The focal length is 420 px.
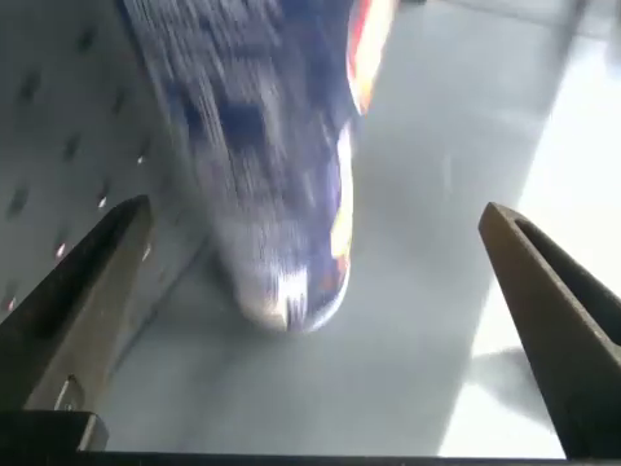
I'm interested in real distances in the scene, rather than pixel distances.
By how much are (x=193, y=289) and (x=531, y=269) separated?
175 millimetres

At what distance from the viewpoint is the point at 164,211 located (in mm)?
201

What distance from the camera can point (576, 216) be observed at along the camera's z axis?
0.875ft

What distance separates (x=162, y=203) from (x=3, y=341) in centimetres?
12.9

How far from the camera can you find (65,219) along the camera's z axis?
0.146 m

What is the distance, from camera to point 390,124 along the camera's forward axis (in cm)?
30.6

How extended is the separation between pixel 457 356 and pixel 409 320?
29 millimetres

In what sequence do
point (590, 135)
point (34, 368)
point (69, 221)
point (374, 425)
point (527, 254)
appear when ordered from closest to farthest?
point (34, 368)
point (527, 254)
point (69, 221)
point (374, 425)
point (590, 135)

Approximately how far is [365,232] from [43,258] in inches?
6.72

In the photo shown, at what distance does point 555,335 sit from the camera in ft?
0.309

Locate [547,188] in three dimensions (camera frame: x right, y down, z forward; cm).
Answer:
(15.1, -2.8, 27.8)

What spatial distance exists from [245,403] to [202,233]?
0.317ft

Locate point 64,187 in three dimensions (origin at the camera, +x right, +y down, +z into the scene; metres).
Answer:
(-0.086, -0.016, 0.141)

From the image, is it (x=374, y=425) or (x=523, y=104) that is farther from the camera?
(x=523, y=104)

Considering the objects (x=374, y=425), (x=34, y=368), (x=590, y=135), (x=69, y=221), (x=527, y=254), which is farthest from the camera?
(x=590, y=135)

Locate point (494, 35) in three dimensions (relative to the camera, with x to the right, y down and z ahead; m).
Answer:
(0.155, -0.167, 0.368)

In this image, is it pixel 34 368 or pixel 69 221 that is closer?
pixel 34 368

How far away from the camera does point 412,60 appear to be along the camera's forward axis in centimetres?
34.5

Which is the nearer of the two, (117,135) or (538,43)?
(117,135)

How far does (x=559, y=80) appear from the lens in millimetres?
339

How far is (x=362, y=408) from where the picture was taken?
0.663 ft

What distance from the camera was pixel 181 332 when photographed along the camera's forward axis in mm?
217

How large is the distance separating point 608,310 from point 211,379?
0.557 feet
